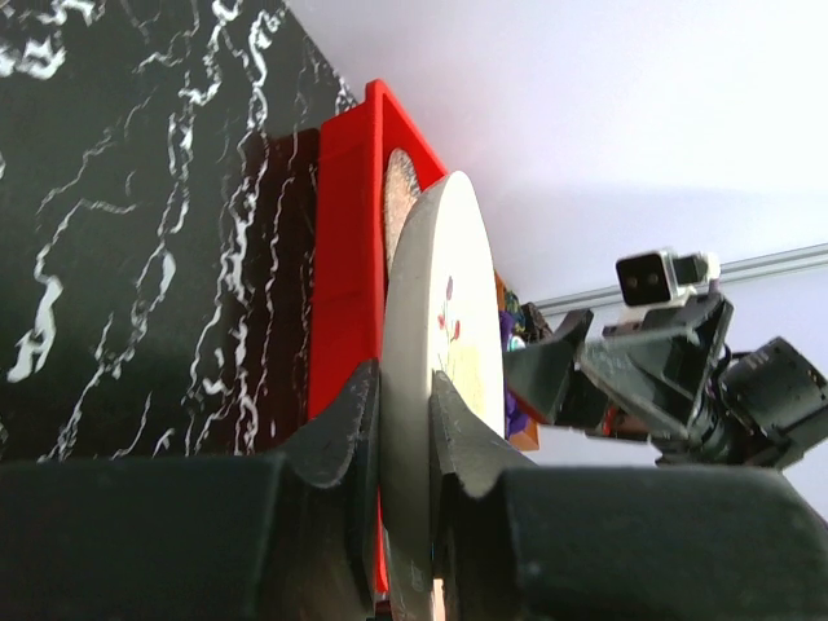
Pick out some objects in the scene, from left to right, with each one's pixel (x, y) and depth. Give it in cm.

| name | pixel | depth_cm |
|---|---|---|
| red box | [357, 144] | 45.7 |
| brown round plate | [401, 183] | 56.6 |

